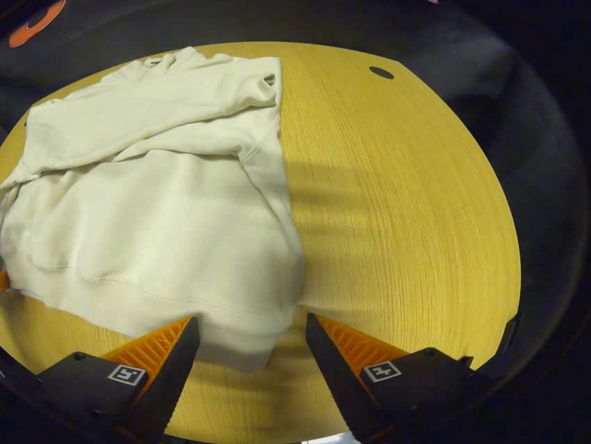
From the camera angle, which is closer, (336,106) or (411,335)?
(411,335)

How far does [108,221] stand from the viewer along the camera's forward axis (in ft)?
0.488

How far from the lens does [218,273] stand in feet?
0.537

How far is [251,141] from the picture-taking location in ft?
0.654

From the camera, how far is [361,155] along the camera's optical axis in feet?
0.779

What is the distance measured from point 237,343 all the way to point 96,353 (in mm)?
145

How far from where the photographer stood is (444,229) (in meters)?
0.219

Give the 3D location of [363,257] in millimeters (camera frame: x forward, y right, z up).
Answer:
(192, 62, -35)

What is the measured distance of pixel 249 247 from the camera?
17.7 cm

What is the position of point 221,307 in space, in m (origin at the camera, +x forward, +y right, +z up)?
(0.154, -0.054, -0.075)

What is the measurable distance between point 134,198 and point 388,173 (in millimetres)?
261

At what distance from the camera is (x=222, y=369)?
0.137m

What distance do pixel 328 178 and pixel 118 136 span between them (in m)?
0.261

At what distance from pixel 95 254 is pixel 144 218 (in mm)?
64

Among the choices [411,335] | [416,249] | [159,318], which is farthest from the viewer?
[416,249]

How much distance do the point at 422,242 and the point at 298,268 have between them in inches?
5.40

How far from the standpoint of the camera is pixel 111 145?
0.188 m

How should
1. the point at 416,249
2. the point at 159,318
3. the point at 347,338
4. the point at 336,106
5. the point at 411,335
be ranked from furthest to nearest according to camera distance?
1. the point at 336,106
2. the point at 416,249
3. the point at 411,335
4. the point at 159,318
5. the point at 347,338

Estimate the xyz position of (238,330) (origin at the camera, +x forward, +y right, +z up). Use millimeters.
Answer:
(150, -40, -94)

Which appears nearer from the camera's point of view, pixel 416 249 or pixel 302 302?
pixel 302 302

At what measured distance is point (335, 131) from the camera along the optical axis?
24.6 cm

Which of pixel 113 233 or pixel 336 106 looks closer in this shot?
pixel 113 233

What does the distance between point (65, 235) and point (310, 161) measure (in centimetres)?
26.7
